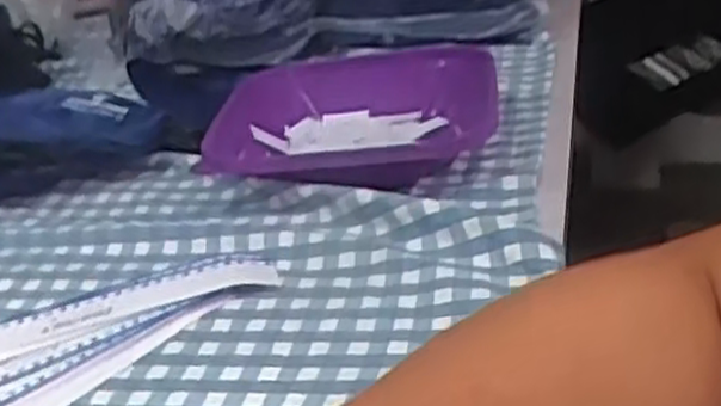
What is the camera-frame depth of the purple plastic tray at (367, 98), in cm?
58.3
